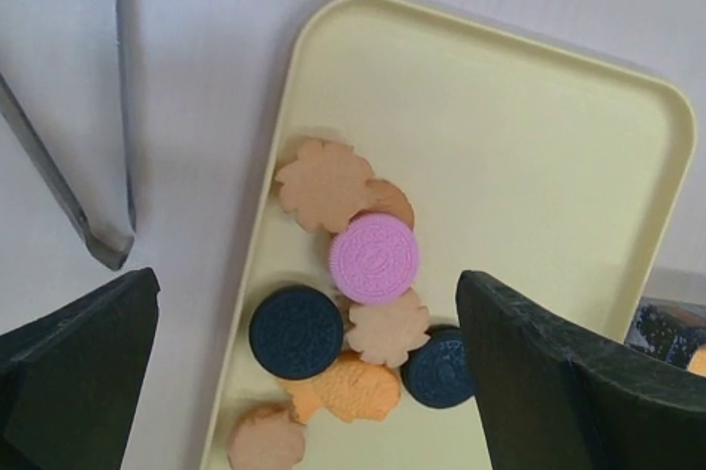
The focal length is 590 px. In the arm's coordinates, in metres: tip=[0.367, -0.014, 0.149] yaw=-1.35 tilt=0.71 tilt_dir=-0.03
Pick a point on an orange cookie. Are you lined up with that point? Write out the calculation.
Orange cookie: at (323, 190)
Where the gripper would land if lowered straight down: (260, 198)
Offset right in the picture: about 0.029 m
Offset up in the picture: about 0.003 m
Picture right, in the arm's axes = (cos(yaw), sin(yaw)) = (cos(-1.35), sin(-1.35)) = (0.219, -0.976)
Picture up, in the arm's axes = (-sin(yaw), cos(yaw)) = (0.976, 0.219)
Move = offset right * picture right + offset up * picture up = 0.029 * (0.219, -0.976) + 0.003 * (0.976, 0.219) = (0.009, -0.028) m
Target = tip + move = (0.367, -0.014) + (0.009, -0.028) = (0.376, -0.042) m
Length of the move = sqrt(0.009^2 + (-0.028)^2) = 0.029 m
Lined up (within 0.02 m)? 0.029 >= 0.02, so no
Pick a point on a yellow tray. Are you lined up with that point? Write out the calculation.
Yellow tray: at (539, 157)
Where the gripper would land if lowered straight down: (260, 198)
Offset right in the picture: about 0.148 m
Offset up in the picture: about 0.013 m
Picture right, in the arm's axes = (cos(yaw), sin(yaw)) = (cos(-1.35), sin(-1.35)) = (0.219, -0.976)
Picture up, in the arm's axes = (-sin(yaw), cos(yaw)) = (0.976, 0.219)
Move = offset right * picture right + offset up * picture up = 0.148 * (0.219, -0.976) + 0.013 * (0.976, 0.219) = (0.045, -0.142) m
Target = tip + move = (0.367, -0.014) + (0.045, -0.142) = (0.412, -0.156) m
Length of the move = sqrt(0.045^2 + (-0.142)^2) = 0.149 m
Lined up (within 0.02 m)? 0.149 >= 0.02, so no
